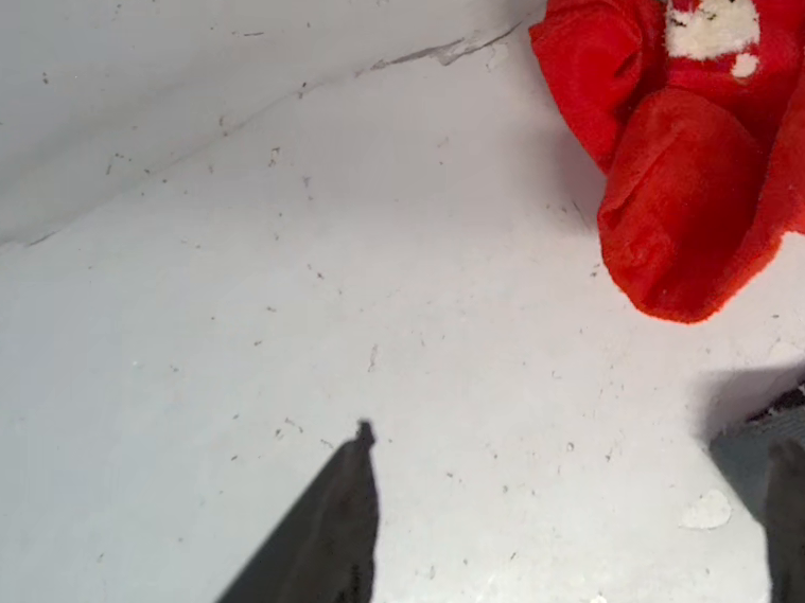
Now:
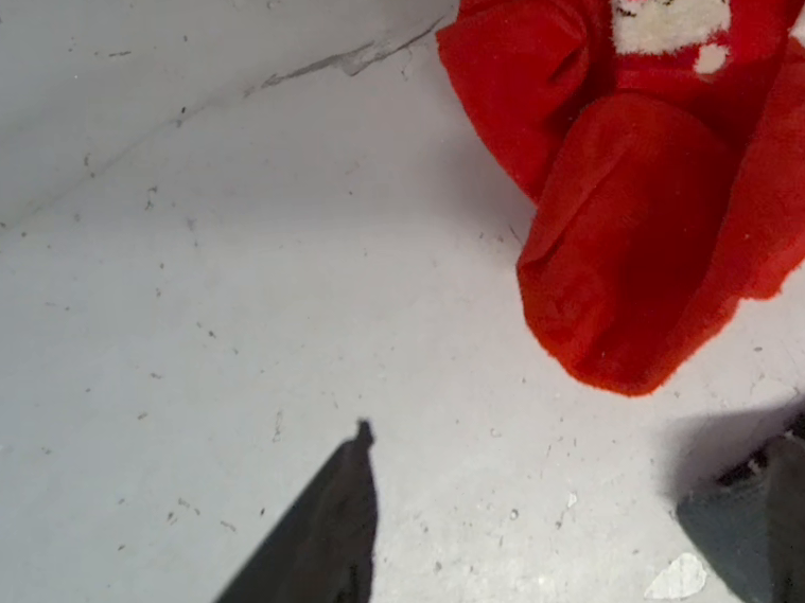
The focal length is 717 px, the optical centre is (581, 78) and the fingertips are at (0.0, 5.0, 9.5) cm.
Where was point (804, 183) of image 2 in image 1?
out of view
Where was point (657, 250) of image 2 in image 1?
[707, 211]
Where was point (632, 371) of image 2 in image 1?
[690, 302]
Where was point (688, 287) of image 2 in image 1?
[733, 240]
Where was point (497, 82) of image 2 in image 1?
[577, 71]
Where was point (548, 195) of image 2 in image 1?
[619, 163]
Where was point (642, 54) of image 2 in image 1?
[689, 58]
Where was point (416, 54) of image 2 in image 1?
[498, 50]
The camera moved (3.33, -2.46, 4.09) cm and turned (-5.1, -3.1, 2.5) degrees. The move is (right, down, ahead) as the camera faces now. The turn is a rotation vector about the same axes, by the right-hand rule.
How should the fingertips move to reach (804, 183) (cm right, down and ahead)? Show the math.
Match in image 1: out of view, so can't triangulate
Depth ≈ 16.7 cm
Right of the camera = (x - centre x) · depth / focal length = (804 - 581) · 16.7 / 717 = 5.2 cm
Down from the camera = (y - centre y) · depth / focal length = (183 - 78) · 16.7 / 717 = 2.4 cm
Offset = (right, down, depth) - fingertips = (5.2, 2.4, 16.7) - (0.0, 5.0, 9.5) = (5.2, -2.6, 7.2) cm
Would closing now pinch that exact spot? no
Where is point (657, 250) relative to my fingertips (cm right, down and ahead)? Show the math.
Match in image 1: (707, 211)
Lens distortion: small
Corrected for the turn = (707, 211) rotated by (5.1, 3.1, -2.5) degrees = (750, 141)
Shift in y = 141 - 250 = -109 px
Pixels from centre = 141 - 78 = 63 px
Depth = (focal length · move down - pixels from centre · move ahead) / shift = (717 · (-2.46) - 63 · 4.09) / (-109) = (-1763.82 - 257.67) / (-109) = -2021.49 / (-109) = 18.5 cm
Right of the camera ≈ 2.0 cm
Down from the camera ≈ 4.2 cm
Offset = (right, down, depth) - fingertips = (2.0, 4.2, 18.5) - (0.0, 5.0, 9.5) = (2.0, -0.8, 9.0) cm
Would closing now pinch that exact spot? no
